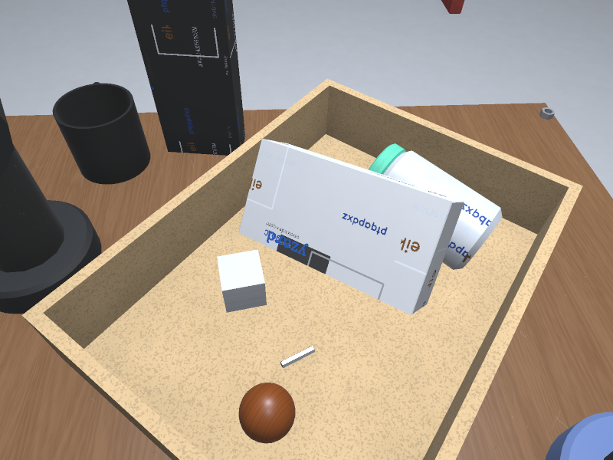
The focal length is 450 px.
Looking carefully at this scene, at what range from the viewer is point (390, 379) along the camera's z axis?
38.2 centimetres

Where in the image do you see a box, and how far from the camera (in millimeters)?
(350, 223), 362 millimeters

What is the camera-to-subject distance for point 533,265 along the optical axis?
1.225 ft

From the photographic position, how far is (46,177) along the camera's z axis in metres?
0.528

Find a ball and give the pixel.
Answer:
(267,412)

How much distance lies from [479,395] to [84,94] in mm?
502

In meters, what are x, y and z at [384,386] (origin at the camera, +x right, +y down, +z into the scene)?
(0.065, 0.131, 0.378)

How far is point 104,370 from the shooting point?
0.307m

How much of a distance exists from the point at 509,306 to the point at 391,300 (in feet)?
0.315

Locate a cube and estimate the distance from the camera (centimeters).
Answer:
[242,280], 39.6 centimeters

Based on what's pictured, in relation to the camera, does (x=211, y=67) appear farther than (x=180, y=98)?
No

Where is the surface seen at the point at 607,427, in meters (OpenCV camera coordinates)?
(0.221, 0.145, 0.331)

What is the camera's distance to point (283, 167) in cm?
39.3

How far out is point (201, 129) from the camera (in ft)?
1.745

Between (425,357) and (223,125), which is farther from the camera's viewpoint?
(223,125)

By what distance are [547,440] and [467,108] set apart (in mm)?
443

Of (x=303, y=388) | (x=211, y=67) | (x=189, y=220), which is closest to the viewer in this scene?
(x=303, y=388)

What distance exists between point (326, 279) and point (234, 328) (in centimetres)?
10.0

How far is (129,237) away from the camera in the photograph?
1.248ft

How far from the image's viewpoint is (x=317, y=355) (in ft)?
1.293
